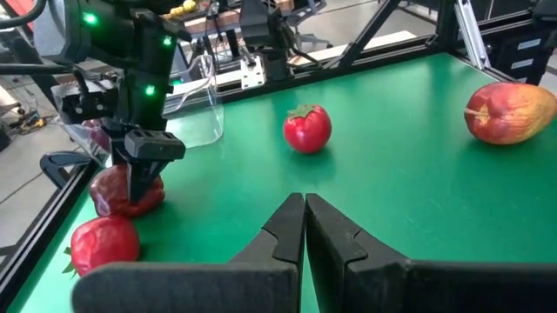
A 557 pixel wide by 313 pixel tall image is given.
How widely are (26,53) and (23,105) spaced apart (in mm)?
1619

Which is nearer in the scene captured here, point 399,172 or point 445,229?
point 445,229

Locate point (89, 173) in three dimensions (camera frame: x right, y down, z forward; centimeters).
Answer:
(-33.3, 2.5, 48.6)

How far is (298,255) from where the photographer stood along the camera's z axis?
6.2cm

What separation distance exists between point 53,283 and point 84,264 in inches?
3.80

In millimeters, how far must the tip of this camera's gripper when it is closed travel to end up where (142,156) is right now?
227

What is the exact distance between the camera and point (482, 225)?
0.273m

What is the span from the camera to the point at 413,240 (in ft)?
0.907

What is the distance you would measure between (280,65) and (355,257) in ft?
1.822

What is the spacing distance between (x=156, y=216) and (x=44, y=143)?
10.888ft

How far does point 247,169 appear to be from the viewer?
41.5cm

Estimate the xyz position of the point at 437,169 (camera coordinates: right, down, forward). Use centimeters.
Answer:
(19.2, 1.2, 34.3)

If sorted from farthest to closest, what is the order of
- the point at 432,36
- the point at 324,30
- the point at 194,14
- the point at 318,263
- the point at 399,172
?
the point at 324,30, the point at 194,14, the point at 432,36, the point at 399,172, the point at 318,263

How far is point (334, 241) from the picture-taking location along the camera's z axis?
0.222 feet

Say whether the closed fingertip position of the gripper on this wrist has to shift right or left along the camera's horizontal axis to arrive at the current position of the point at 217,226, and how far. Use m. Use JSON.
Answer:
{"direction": "left", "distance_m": 0.087}

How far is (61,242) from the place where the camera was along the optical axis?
0.377 meters

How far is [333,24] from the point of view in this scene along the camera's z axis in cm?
360.3

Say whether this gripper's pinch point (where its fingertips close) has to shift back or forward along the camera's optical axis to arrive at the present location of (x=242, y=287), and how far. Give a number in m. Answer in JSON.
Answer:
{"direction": "back", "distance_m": 0.074}

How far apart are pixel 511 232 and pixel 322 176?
0.202 m

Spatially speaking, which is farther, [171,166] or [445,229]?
[171,166]

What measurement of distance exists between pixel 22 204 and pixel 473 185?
275.9cm

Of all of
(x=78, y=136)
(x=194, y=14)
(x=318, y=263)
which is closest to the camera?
(x=318, y=263)

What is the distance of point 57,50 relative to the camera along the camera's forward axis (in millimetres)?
238

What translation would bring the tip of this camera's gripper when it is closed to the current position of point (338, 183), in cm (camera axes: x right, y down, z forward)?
(6.3, 1.1, 24.8)

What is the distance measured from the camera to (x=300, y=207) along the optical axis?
9.0cm

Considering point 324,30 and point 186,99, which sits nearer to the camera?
point 186,99

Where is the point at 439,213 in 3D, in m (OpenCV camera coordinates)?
(0.167, 0.057, 0.295)
